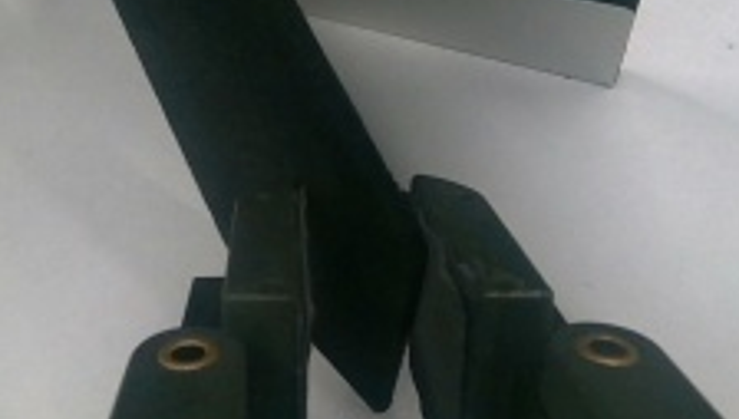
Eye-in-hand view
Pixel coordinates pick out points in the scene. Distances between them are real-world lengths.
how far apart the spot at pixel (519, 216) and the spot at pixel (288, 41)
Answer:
about 74 millimeters
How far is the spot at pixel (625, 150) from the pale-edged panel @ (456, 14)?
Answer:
about 45 millimeters
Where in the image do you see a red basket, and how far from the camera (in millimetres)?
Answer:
red basket not found
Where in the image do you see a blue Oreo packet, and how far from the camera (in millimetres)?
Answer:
blue Oreo packet not found
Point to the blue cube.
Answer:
blue cube not visible
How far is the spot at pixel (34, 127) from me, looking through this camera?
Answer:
about 166 millimeters
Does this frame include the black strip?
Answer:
yes
